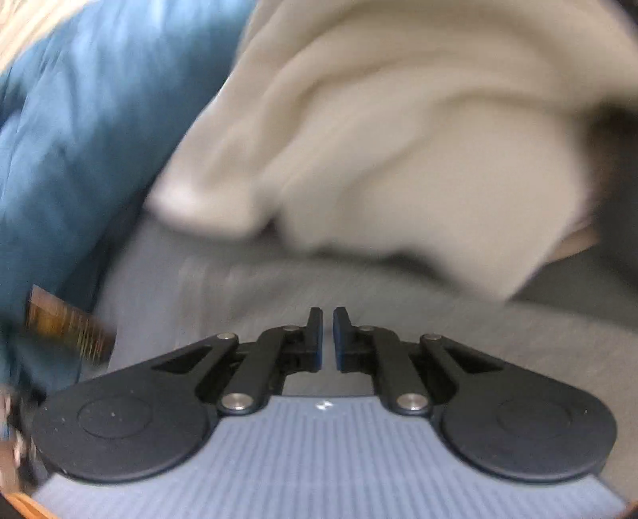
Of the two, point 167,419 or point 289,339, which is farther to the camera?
point 289,339

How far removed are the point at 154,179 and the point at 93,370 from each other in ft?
1.055

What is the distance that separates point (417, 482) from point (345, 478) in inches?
0.50

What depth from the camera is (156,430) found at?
0.048m

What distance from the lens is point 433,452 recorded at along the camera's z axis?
47mm

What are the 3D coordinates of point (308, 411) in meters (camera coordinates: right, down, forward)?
(-0.004, 0.031, 0.060)

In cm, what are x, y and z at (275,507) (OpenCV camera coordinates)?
(-0.8, 3.7, 3.6)

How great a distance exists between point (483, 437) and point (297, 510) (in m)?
0.038

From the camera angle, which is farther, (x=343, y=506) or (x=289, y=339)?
(x=289, y=339)

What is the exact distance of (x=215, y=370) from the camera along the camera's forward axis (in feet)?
0.251

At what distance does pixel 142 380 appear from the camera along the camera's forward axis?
6.3cm

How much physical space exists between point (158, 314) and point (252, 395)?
319 millimetres

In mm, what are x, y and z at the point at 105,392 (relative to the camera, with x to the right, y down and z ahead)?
(-56, 31, 55)

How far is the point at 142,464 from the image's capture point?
0.125 feet

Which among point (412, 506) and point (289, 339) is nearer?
point (412, 506)

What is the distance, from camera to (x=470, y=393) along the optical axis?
6.1 centimetres

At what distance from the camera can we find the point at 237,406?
59 mm

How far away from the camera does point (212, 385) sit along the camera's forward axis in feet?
0.241

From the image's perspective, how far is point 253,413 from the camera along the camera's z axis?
59mm

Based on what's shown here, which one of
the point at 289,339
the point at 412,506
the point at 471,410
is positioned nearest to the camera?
the point at 412,506

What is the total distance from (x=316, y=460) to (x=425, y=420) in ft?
0.088

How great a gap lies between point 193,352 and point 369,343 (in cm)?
6.0

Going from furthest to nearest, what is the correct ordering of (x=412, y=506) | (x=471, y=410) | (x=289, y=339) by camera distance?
(x=289, y=339), (x=471, y=410), (x=412, y=506)
